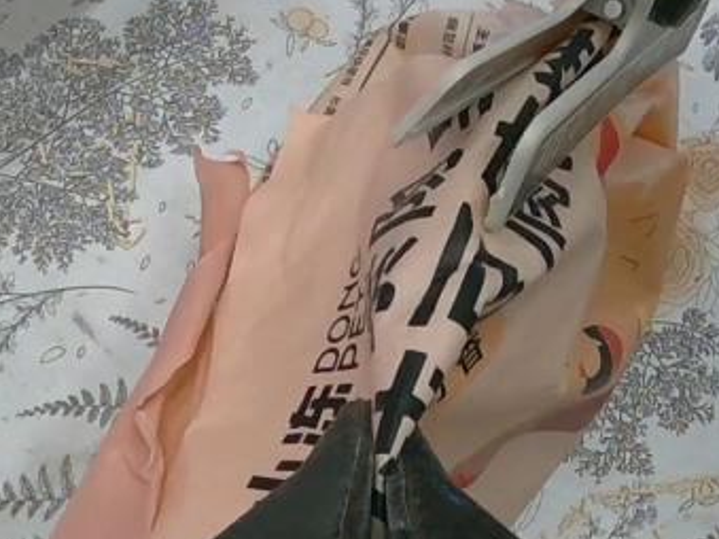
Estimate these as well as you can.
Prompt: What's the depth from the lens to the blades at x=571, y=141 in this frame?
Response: 16.5 centimetres.

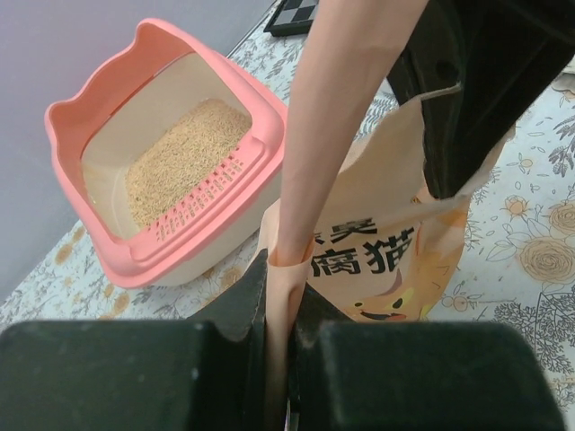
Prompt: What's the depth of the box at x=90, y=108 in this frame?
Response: 53.5 centimetres.

